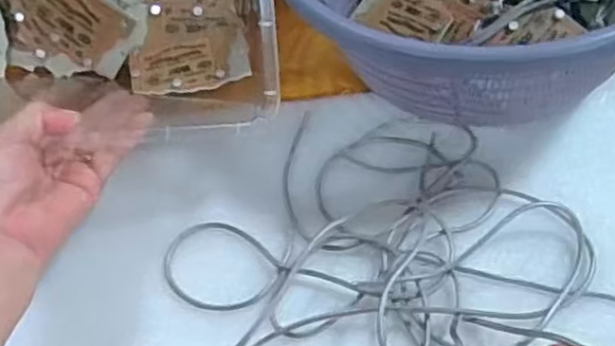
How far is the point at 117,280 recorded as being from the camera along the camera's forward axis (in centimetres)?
46.0

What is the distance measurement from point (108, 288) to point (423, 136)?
243mm

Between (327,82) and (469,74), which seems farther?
(327,82)

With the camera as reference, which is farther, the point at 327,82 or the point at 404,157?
the point at 327,82

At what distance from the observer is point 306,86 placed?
0.56m

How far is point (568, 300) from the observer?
1.310 feet

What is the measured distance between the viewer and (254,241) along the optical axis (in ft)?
1.52

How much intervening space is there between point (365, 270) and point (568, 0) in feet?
0.85

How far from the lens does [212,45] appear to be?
1.702 feet

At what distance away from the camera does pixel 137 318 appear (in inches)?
17.34

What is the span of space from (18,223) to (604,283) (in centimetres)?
35.2

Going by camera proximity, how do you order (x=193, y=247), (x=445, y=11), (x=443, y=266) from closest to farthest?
(x=443, y=266) → (x=193, y=247) → (x=445, y=11)

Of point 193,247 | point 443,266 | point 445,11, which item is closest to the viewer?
point 443,266

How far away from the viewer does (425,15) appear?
0.53m

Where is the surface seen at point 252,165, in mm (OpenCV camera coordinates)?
(-40, -6, 509)

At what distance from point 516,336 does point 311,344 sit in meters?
0.12

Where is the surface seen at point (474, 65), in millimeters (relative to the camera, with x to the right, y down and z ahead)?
(122, -78, 471)

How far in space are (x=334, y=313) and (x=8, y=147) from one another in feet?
0.72

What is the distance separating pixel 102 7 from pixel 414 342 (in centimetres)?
34.2

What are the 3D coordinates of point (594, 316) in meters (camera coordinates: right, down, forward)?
(0.175, 0.087, 0.392)

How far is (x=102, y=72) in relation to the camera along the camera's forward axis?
541 millimetres

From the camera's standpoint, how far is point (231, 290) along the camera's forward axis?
1.449ft

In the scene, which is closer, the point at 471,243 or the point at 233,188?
the point at 471,243
